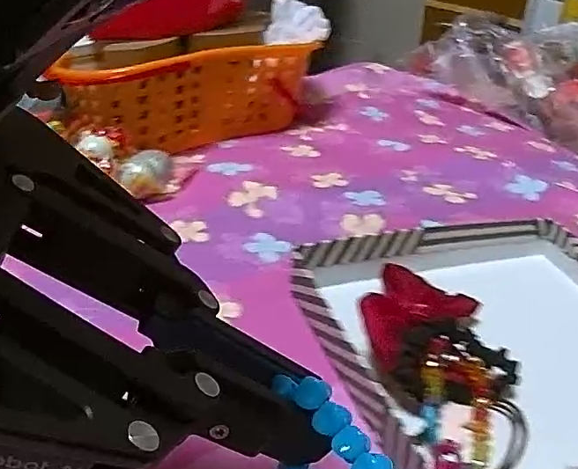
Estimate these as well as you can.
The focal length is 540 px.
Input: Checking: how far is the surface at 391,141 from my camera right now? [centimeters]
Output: 64.3
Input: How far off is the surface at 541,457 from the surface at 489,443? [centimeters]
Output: 3.3
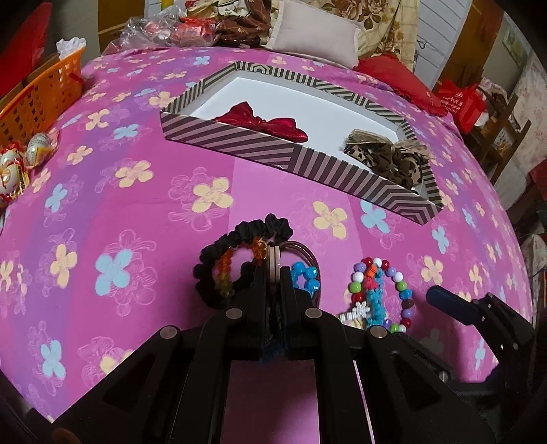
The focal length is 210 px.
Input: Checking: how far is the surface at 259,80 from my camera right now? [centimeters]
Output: 32.2
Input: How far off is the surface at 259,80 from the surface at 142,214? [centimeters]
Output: 31.8
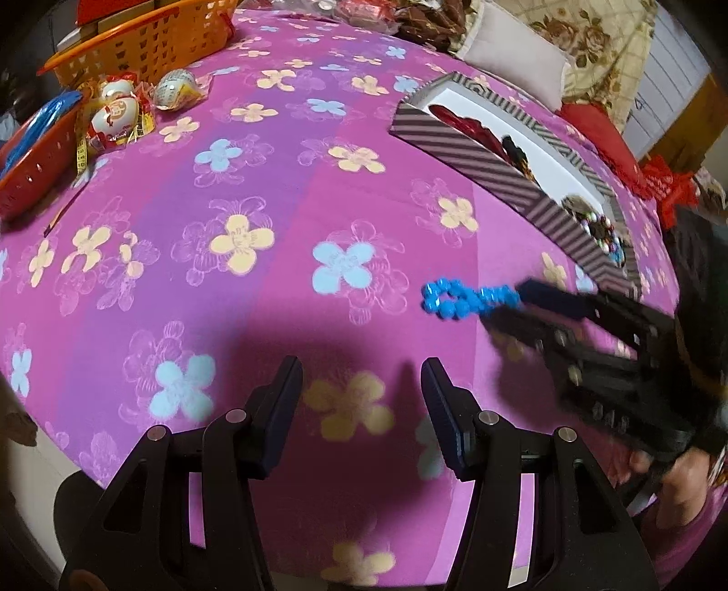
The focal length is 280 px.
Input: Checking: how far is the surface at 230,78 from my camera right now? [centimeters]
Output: 22.3
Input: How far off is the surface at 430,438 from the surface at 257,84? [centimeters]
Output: 35.5
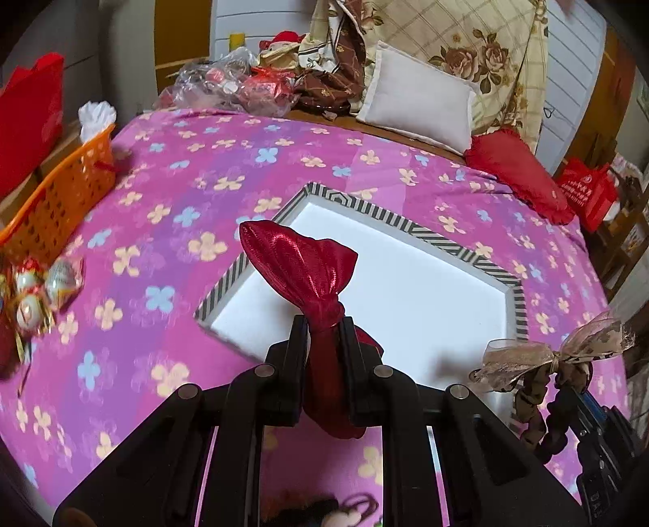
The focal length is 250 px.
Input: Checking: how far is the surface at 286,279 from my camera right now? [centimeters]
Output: 11.7
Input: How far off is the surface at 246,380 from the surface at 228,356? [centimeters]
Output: 15.8
